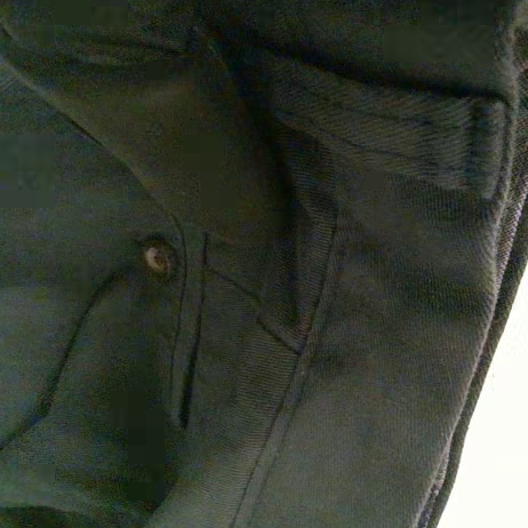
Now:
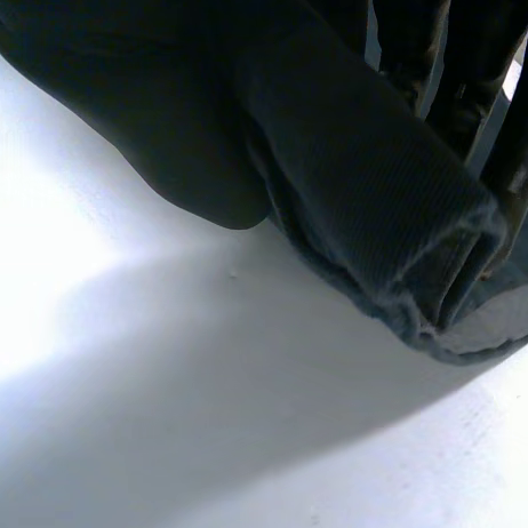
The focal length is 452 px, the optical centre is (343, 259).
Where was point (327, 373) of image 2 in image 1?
out of view
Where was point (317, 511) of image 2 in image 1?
out of view
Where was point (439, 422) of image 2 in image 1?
out of view
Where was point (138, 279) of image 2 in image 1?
out of view
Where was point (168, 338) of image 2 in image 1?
out of view
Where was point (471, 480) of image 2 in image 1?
out of view
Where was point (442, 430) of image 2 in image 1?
out of view
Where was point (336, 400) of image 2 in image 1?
out of view
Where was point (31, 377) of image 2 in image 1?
out of view
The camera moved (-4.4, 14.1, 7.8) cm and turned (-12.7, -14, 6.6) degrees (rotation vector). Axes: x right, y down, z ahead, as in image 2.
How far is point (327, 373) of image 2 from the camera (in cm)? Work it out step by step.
Match in image 1: out of view, so can't triangulate
Estimated depth ≈ 16.8 cm
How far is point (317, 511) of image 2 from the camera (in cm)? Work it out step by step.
Match in image 1: out of view, so can't triangulate
Estimated depth ≈ 13.5 cm
